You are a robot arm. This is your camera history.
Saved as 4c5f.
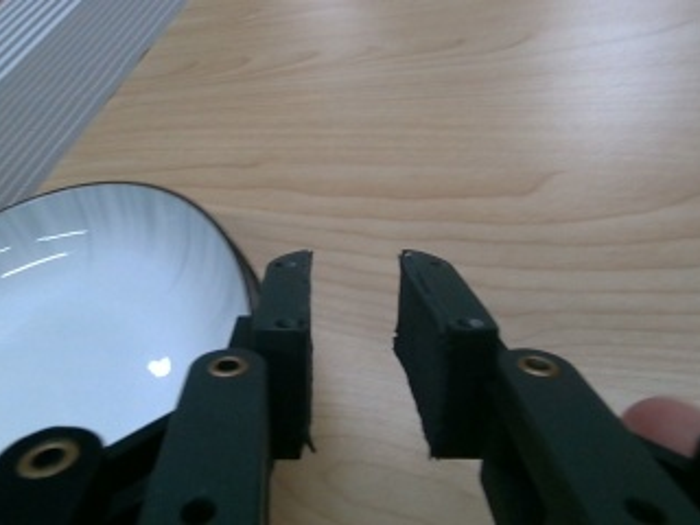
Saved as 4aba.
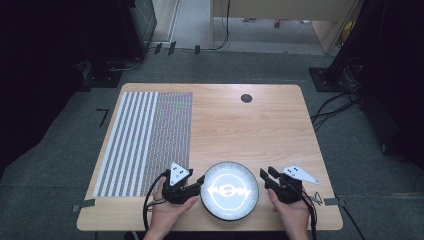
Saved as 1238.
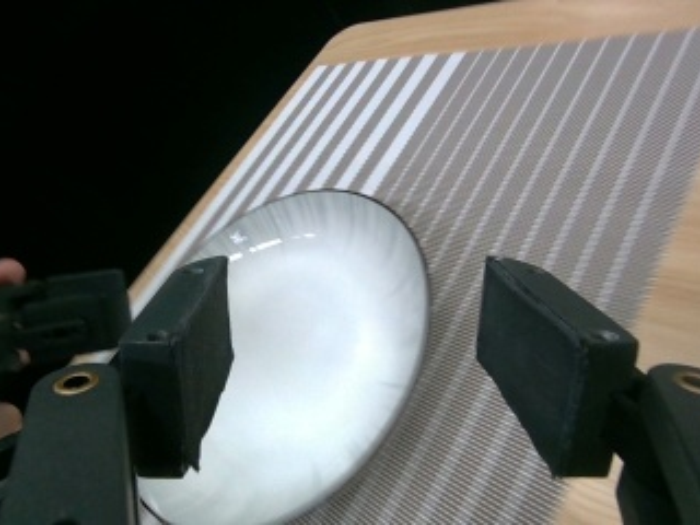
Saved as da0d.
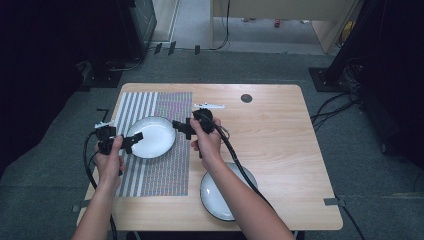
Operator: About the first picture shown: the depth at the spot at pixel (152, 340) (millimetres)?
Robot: 165 millimeters.
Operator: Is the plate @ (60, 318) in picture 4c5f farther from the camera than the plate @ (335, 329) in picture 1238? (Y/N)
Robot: N.
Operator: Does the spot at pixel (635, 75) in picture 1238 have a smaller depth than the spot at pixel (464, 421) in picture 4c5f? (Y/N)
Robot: N.
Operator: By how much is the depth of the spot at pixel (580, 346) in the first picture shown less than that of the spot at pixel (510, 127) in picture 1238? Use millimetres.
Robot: 121 millimeters.
